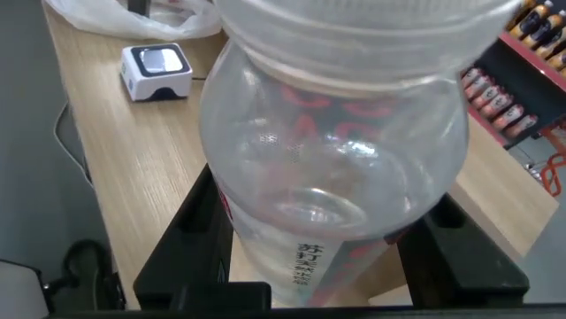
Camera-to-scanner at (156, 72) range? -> About 20.7 inches.
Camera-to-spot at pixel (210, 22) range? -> About 27.6 inches.
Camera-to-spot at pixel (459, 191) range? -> About 13.3 inches.
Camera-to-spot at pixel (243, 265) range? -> About 16.9 inches.
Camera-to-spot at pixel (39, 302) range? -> About 27.5 inches.
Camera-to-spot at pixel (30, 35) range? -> About 56.7 inches.
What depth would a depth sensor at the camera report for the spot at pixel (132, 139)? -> Close to 19.4 inches.
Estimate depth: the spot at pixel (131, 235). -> It's roughly 15.8 inches from the lens.
